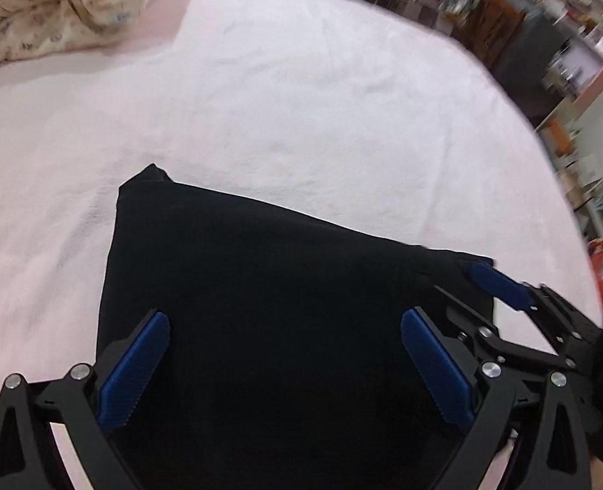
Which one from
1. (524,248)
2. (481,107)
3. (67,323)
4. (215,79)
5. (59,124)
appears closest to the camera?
(67,323)

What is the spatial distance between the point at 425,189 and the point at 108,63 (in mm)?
458

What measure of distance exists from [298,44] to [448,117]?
30.9cm

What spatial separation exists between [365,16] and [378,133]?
2.014ft

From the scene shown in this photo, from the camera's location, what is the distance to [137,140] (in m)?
0.23

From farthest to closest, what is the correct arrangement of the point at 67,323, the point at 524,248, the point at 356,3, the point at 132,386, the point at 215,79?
the point at 356,3, the point at 524,248, the point at 215,79, the point at 67,323, the point at 132,386

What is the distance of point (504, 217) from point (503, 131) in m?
0.37

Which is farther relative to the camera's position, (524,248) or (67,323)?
(524,248)

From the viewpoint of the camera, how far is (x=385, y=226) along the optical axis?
27.1 centimetres

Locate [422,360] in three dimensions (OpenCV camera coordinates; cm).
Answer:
(4.7, 4.5, 9.6)

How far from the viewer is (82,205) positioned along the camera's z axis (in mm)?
182

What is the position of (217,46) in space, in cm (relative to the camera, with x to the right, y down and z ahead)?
(-12.2, -29.5, 32.9)

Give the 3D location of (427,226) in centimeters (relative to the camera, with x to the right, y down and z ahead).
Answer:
(14.1, -1.9, 29.3)

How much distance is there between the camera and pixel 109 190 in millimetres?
197

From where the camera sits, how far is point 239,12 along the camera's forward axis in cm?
40.8

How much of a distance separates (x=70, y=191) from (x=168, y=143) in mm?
106

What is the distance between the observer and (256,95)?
303 millimetres

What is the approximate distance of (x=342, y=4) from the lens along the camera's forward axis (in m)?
0.63

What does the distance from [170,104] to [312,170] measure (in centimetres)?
17.3

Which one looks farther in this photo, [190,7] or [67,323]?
[190,7]

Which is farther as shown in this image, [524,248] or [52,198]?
[524,248]

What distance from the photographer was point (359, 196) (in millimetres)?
278

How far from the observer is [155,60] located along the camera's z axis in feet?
0.92
